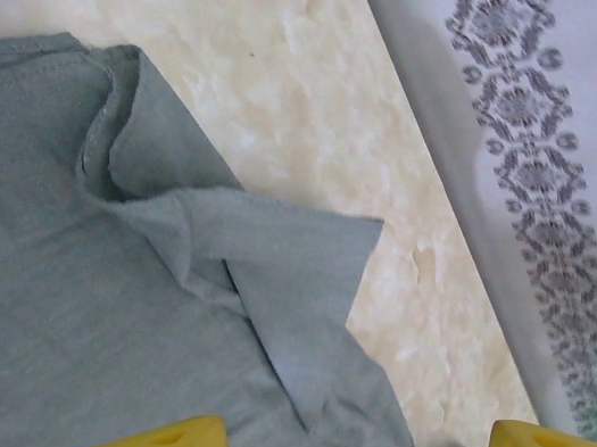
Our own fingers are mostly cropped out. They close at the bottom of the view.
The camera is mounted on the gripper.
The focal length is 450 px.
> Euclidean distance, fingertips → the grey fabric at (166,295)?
I'd put it at 178mm.
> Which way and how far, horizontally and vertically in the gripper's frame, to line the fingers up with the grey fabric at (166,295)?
The gripper should go 102mm to the left and 41mm down.
